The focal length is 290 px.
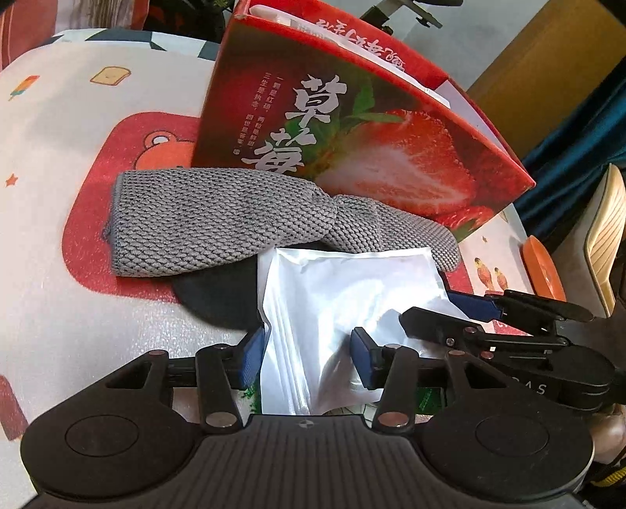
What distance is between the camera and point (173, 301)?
15.8 centimetres

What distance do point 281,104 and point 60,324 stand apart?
7.13 inches

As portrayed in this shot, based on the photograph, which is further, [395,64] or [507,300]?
[395,64]

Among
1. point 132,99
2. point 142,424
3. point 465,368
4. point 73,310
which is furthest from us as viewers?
point 132,99

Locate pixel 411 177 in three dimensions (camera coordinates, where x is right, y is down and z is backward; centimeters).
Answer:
(8.4, -7.0, -22.0)

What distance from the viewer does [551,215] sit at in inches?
23.94

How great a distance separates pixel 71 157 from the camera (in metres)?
0.16

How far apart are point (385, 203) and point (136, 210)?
19.6 cm

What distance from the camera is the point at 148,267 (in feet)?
0.45

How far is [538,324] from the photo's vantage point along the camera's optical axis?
0.17 meters

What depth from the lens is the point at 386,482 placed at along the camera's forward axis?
0.135 ft

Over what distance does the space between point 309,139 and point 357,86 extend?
0.05m

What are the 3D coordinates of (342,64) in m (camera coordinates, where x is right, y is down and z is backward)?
(0.019, -0.109, -0.132)

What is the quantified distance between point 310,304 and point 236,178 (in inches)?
3.51

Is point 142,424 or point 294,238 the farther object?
point 294,238

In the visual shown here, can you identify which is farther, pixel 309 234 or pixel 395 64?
pixel 395 64

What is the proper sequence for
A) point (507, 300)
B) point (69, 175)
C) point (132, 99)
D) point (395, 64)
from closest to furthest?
point (69, 175)
point (507, 300)
point (132, 99)
point (395, 64)

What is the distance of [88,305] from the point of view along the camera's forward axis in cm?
13.2

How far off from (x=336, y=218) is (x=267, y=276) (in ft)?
0.21

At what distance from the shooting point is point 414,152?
0.20 m

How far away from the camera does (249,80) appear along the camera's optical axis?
13.6 centimetres

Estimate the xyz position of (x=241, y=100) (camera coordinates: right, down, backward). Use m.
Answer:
(-0.038, -0.095, -0.147)
